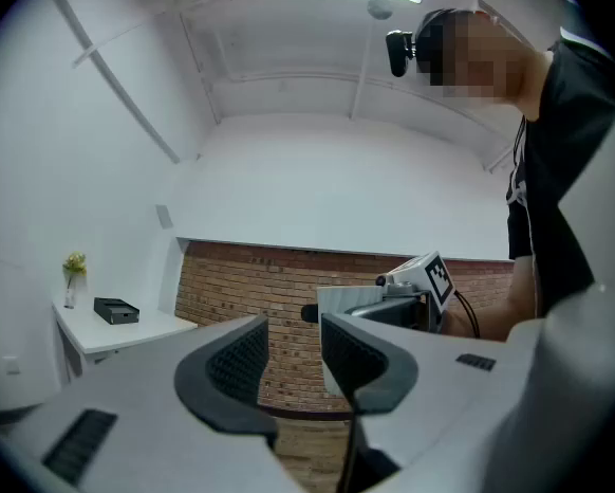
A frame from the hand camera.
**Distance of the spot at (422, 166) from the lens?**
1398 millimeters

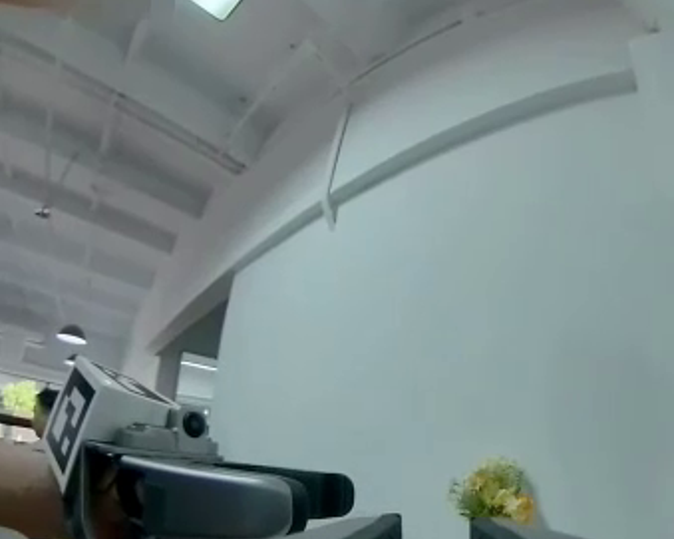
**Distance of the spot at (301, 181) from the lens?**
1775 millimeters

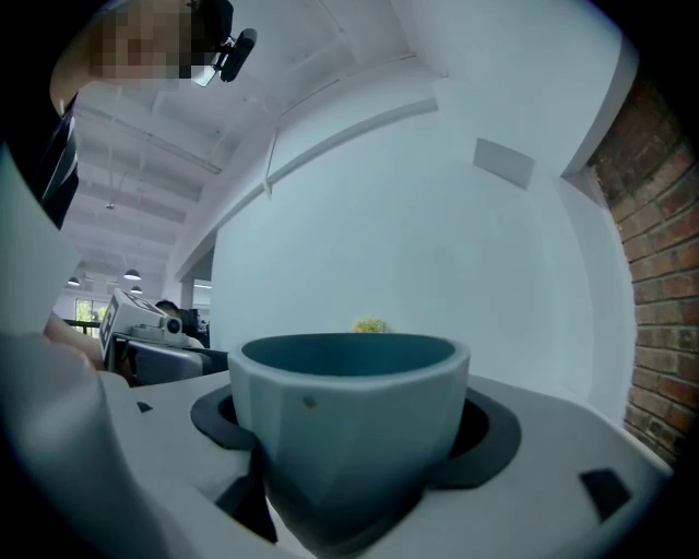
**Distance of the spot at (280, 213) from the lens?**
985 millimeters

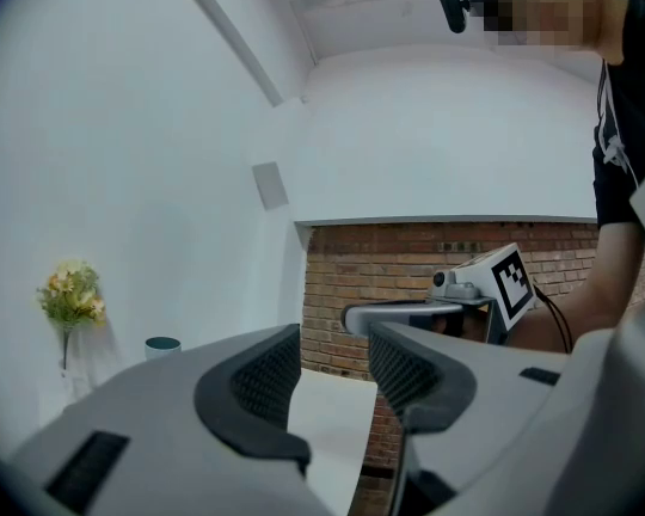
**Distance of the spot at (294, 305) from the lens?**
899 millimeters

